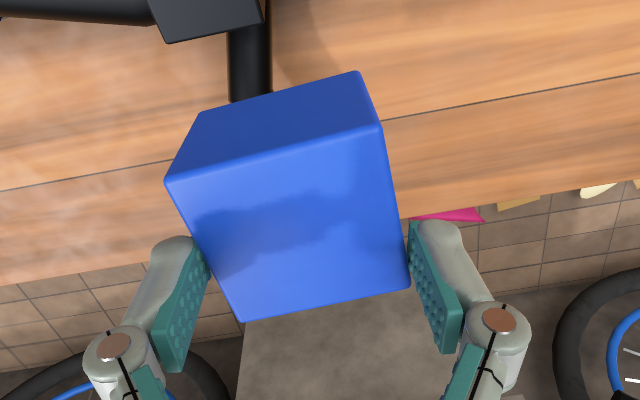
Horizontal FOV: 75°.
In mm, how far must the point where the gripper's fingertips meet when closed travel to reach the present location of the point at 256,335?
1159

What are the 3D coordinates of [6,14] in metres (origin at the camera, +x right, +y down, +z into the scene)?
(-0.158, -0.094, 0.212)

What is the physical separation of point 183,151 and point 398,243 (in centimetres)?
6.3

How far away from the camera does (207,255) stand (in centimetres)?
11.5

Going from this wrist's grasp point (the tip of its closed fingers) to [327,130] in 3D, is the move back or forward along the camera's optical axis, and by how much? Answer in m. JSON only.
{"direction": "back", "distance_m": 0.019}

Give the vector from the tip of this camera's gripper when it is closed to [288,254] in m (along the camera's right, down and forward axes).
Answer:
(-0.005, -0.002, -0.003)

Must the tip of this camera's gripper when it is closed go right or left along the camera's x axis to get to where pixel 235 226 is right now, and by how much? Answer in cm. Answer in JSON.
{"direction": "left", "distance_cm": 1.8}

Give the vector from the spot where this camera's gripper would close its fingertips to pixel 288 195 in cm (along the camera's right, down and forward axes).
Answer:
(-0.4, -1.8, -1.4)

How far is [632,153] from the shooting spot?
318mm

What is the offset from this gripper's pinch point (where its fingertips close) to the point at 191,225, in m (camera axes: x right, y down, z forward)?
(-0.030, -0.010, -0.010)

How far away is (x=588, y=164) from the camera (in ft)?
1.056

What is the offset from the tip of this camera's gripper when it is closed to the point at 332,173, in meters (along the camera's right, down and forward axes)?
(0.007, -0.023, -0.017)

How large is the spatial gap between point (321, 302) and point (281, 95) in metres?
0.064

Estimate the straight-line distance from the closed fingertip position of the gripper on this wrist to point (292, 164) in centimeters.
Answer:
3.1

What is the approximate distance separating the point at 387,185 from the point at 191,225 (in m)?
0.051

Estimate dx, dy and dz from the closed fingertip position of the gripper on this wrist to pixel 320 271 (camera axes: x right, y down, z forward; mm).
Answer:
(4, 4, 0)

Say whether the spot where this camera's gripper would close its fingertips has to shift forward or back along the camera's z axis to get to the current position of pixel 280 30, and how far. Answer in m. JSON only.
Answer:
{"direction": "forward", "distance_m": 0.141}

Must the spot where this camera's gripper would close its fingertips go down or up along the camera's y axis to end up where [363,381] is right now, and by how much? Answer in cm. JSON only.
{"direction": "down", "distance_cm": 42.7}

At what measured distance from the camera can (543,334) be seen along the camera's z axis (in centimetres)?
137.2

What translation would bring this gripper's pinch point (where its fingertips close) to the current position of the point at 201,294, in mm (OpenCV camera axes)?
(-29, 10, -2)
